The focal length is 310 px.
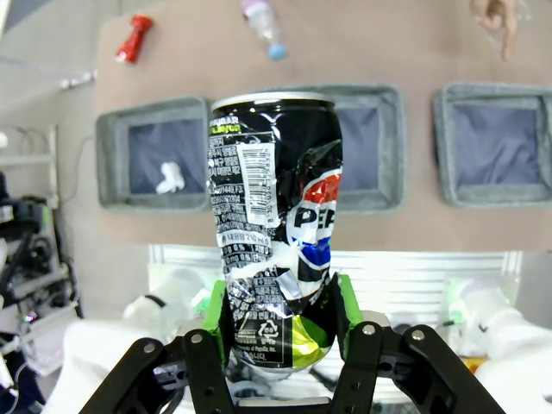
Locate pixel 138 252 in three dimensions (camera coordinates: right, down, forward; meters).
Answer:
(-0.836, 0.234, 1.817)

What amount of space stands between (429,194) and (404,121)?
0.164 m

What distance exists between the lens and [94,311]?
6.649 feet

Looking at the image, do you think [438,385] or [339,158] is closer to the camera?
[438,385]

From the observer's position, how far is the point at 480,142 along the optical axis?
0.512 metres

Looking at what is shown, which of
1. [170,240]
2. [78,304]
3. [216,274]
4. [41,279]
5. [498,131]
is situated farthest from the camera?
[78,304]

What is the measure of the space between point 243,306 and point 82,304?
251.4 cm

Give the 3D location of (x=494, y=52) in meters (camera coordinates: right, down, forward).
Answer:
(0.461, -0.339, 0.478)

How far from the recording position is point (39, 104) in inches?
74.62

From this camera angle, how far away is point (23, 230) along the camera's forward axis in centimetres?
164.7

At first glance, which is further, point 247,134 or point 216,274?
point 216,274

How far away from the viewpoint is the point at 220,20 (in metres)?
0.598

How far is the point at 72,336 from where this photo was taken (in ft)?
1.682

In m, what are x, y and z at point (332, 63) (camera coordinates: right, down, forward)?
(0.115, -0.296, 0.565)

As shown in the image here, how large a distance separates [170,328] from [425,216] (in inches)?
24.10

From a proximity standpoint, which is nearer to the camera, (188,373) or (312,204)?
(188,373)

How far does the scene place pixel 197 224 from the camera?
26.80 inches

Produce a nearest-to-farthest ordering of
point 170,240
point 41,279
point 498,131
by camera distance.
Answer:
point 498,131, point 170,240, point 41,279

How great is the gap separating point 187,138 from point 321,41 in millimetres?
346

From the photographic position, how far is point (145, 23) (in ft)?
1.989

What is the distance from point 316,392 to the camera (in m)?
0.833

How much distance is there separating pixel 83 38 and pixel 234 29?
1939 mm

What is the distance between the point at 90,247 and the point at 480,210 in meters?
2.215
